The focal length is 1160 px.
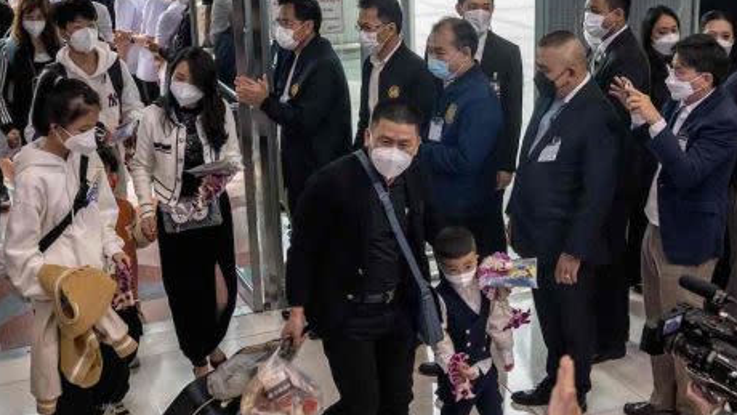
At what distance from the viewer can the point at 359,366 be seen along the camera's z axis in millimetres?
4123

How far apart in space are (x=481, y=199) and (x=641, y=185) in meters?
0.72

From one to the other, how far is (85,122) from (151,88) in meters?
4.66

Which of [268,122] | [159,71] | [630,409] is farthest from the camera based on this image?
[159,71]

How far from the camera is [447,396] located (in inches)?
167

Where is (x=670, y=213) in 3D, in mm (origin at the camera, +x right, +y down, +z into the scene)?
(1209, 26, 4555)

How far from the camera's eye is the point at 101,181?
14.7 feet

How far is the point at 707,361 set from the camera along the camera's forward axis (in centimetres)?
285

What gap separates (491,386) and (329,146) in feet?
5.88

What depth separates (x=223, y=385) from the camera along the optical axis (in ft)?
14.0

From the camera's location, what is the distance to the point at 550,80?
4.48 m

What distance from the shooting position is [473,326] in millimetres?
4088

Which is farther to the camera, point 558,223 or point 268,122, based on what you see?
point 268,122

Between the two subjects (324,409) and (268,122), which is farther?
(268,122)

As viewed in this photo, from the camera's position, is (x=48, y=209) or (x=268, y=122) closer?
(x=48, y=209)

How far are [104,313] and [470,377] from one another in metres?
1.33

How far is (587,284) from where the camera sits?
4577mm

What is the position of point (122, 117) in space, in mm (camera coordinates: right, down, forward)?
(-1214, -446, 5890)

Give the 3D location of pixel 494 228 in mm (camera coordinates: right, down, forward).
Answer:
(590, 98, 5398)

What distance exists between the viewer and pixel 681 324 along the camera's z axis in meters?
2.99

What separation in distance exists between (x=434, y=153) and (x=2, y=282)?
298 centimetres

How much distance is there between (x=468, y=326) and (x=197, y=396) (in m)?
1.08

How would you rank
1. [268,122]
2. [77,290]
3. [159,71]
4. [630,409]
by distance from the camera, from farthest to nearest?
[159,71] → [268,122] → [630,409] → [77,290]
